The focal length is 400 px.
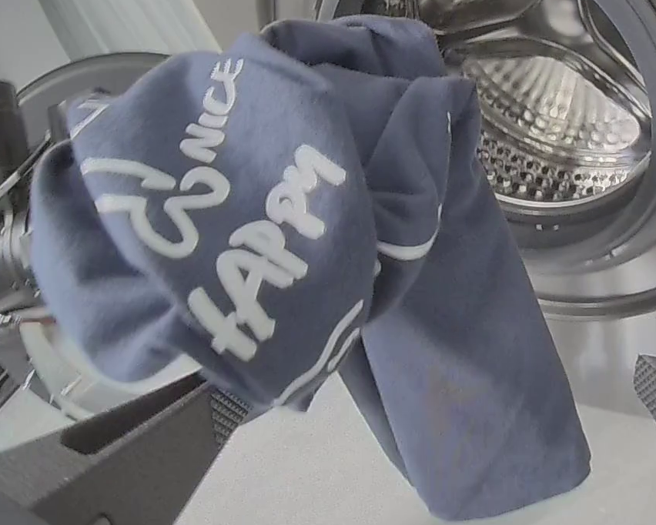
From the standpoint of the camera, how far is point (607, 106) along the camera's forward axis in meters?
0.416

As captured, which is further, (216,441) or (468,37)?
(468,37)

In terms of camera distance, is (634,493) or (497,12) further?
(497,12)

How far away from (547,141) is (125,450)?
608mm

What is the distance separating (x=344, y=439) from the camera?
0.721 meters

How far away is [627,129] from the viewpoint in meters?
0.417

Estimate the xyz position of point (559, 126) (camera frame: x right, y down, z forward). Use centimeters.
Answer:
(33.2, -18.9, 49.0)

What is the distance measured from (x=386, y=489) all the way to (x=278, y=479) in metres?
0.230

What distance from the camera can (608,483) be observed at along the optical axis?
0.403 m

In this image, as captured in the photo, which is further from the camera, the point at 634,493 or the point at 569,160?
the point at 569,160

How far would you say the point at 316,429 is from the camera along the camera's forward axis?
0.777 meters

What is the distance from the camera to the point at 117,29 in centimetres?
187.9

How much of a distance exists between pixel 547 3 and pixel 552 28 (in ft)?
0.117

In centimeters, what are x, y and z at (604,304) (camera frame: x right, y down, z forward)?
(24.1, 5.0, 30.9)

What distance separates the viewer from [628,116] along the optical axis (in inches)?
15.87

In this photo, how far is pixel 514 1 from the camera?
0.404m

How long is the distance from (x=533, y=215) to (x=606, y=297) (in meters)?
0.114
